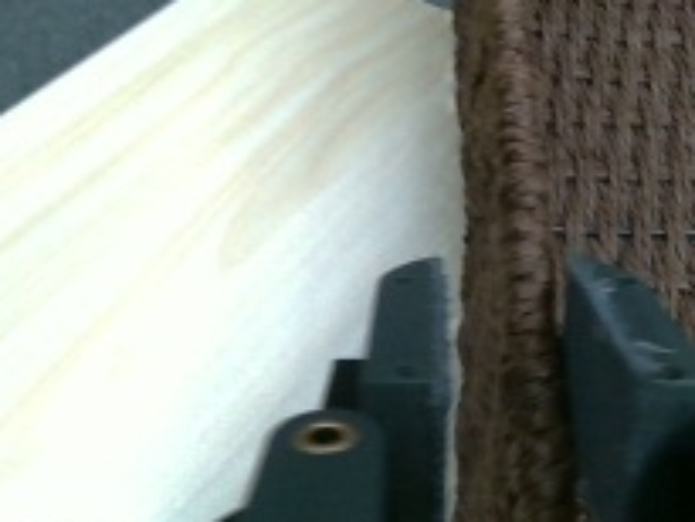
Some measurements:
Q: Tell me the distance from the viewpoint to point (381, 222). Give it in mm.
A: Depth: 261 millimetres.
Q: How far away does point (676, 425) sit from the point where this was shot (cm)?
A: I'd say 7.5 centimetres.
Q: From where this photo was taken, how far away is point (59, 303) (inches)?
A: Roughly 9.7 inches from the viewpoint.
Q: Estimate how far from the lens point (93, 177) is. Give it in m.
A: 0.274 metres from the camera.
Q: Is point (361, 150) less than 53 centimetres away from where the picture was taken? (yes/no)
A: yes
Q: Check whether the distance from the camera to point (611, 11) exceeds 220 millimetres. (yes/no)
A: yes
